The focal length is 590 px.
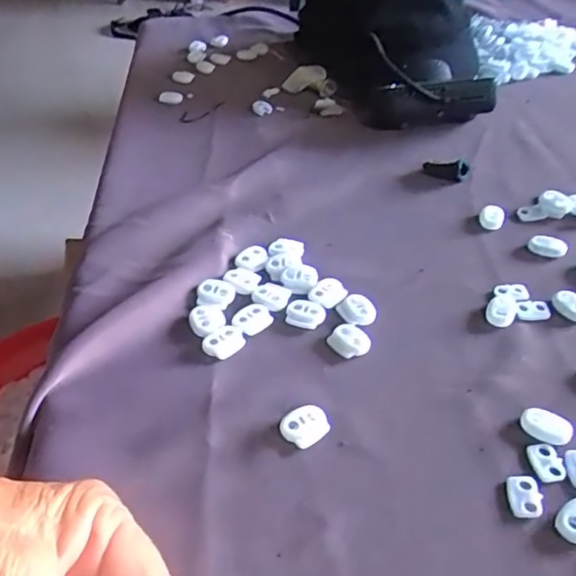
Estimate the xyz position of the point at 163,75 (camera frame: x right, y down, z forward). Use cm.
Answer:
(-13.2, -22.6, 62.3)

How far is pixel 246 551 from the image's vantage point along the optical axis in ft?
0.789

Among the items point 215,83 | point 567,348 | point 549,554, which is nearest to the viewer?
point 549,554

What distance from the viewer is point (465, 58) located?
0.527 meters

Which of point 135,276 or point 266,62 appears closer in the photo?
point 135,276

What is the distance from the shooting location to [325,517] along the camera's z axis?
0.250m

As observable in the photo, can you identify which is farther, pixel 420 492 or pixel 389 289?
pixel 389 289

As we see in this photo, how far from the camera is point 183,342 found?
0.334 m

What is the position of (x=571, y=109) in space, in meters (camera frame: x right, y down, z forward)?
(0.244, -0.154, 0.507)

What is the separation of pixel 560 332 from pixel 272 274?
16.7 centimetres

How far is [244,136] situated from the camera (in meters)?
0.520

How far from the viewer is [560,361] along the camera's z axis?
0.306 m

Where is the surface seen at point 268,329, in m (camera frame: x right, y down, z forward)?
(-0.011, 0.023, 0.332)

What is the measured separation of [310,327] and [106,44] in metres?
2.218

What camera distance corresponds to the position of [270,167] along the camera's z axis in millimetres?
456

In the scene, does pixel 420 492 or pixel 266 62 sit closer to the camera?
pixel 420 492

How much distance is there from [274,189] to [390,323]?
6.06 inches

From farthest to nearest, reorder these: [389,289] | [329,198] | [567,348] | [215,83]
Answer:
[215,83] > [329,198] > [389,289] > [567,348]

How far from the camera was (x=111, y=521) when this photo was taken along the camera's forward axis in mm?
205

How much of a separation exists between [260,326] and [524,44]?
429mm

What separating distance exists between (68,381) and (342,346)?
0.478ft

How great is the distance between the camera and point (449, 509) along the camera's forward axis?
24.9 centimetres

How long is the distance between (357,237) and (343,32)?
30.4cm
